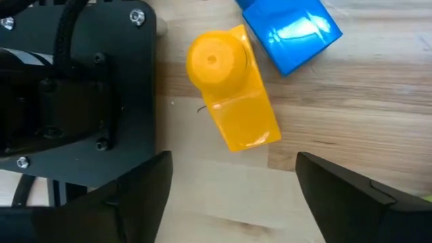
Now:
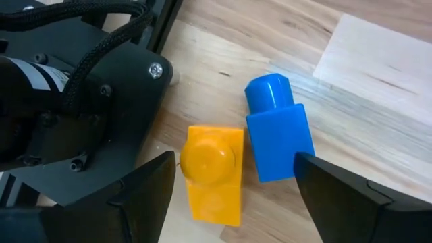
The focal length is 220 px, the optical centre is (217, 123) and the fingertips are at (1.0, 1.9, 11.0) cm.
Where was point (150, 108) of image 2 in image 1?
[147, 60]
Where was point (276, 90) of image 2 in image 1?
out of view
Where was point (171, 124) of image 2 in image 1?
[176, 74]
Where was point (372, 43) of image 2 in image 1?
out of view
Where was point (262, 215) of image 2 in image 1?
[303, 125]
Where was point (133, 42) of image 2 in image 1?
[107, 1]
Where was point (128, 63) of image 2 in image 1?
[110, 23]
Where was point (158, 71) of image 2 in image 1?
[140, 16]
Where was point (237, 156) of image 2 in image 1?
[248, 54]
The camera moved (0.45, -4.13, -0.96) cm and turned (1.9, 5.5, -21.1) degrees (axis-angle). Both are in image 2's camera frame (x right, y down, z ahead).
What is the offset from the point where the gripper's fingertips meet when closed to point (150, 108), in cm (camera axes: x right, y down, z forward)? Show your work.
In image 1: (147, 60)
Lens distortion: small
With the camera's turn undone = (147, 60) rotated by (-1.9, -5.5, 21.1) degrees = (151, 41)
Parallax in y = 41 - 108 = -67 px
Pixels from centre = 41 - 123 = -82 px
Depth = (focal length * move down - pixels from centre * move ahead) / parallax = (220 * (-4.13) - (-82) * (-0.96)) / (-67) = (-908.6 - 78.72) / (-67) = -987.32 / (-67) = 14.7 cm
Right of the camera = (x - centre x) * depth / focal length = (150 - 217) * 14.7 / 220 = -4.5 cm
Down from the camera = (y - centre y) * depth / focal length = (108 - 123) * 14.7 / 220 = -1.0 cm
Offset = (right, down, depth) - fingertips = (-4.5, -1.0, 14.7) - (1.0, 1.9, 11.0) = (-5.5, -2.9, 3.7) cm
Between the fingers? no
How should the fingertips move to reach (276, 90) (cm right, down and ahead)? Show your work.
In image 1: out of view, so can't triangulate
Depth by eye ≈ 12.0 cm
Right of the camera = (x - centre x) * depth / focal length = (276 - 217) * 12.0 / 220 = 3.2 cm
Down from the camera = (y - centre y) * depth / focal length = (90 - 123) * 12.0 / 220 = -1.8 cm
Offset = (right, down, depth) - fingertips = (3.2, -1.8, 12.0) - (1.0, 1.9, 11.0) = (2.2, -3.7, 1.0) cm
Between the fingers? no
